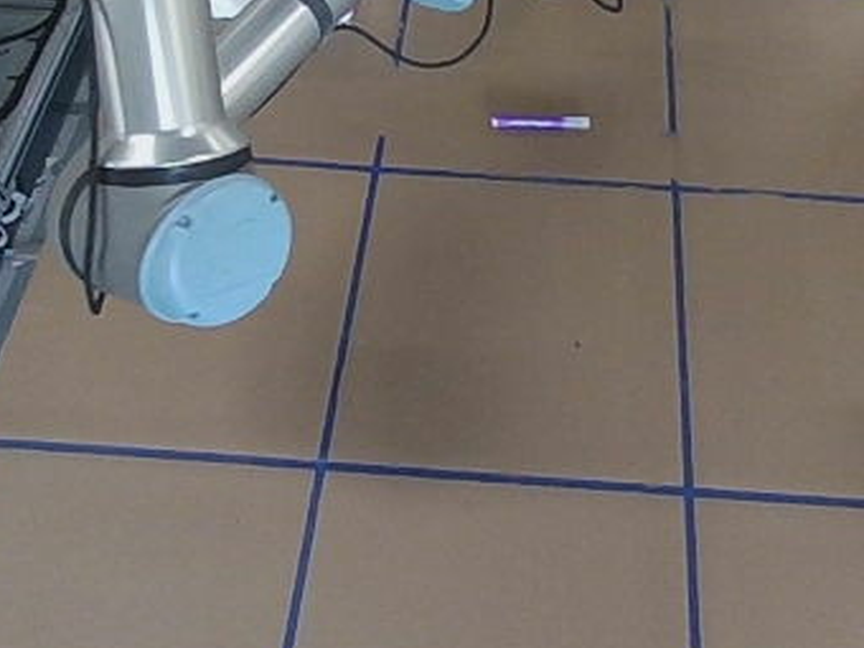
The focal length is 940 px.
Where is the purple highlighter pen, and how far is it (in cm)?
(504, 120), 129.7 cm
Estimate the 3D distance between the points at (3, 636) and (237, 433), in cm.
28.8
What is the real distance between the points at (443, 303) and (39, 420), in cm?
47.3
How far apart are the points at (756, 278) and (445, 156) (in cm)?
43.3
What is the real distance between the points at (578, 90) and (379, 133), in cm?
28.9
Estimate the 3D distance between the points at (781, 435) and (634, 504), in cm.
18.7
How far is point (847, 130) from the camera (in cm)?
129.9
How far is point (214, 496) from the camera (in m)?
1.004
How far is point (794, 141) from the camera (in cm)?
129.3
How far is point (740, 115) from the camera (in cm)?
131.1
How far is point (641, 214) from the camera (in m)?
1.219
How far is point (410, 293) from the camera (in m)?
1.150
